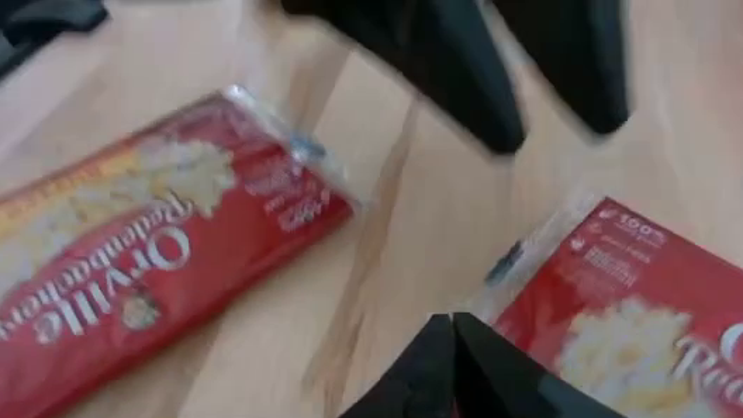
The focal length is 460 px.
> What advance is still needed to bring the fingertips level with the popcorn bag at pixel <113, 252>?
0.050m.
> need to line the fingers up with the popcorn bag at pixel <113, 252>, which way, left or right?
Left.
